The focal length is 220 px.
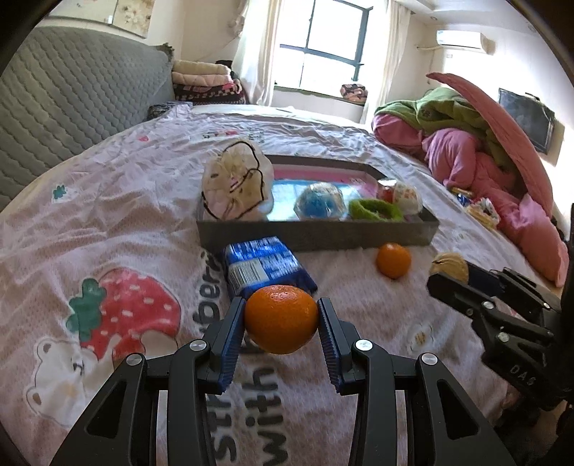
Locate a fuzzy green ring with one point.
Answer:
(375, 210)

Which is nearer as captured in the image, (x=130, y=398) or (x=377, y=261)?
(x=130, y=398)

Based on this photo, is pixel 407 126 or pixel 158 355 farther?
pixel 407 126

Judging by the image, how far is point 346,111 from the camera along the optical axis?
2581mm

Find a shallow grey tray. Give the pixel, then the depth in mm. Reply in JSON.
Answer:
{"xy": [316, 237], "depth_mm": 218}

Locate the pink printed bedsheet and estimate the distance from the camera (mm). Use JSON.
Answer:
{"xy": [118, 201], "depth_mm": 242}

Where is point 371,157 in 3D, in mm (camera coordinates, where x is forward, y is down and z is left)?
(580, -260, -260)

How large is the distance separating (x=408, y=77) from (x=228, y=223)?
3.637 metres

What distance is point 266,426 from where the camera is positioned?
0.318 ft

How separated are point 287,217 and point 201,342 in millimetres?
205

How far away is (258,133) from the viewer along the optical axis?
590 mm

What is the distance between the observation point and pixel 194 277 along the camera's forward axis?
0.164m

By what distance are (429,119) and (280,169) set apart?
0.824m

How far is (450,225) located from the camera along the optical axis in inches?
12.97

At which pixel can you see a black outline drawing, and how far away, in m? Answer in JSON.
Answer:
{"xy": [236, 185], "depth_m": 0.236}

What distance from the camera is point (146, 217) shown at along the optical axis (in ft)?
0.769

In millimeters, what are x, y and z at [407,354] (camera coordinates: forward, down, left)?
(140, 86, -98)

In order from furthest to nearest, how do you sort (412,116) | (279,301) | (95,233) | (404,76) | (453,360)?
(404,76)
(412,116)
(95,233)
(453,360)
(279,301)

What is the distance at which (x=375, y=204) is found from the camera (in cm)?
28.6

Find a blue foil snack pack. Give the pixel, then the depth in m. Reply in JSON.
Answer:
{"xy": [266, 267], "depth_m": 0.166}

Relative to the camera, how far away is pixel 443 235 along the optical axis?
11.75 inches

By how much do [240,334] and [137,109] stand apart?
4.234 feet
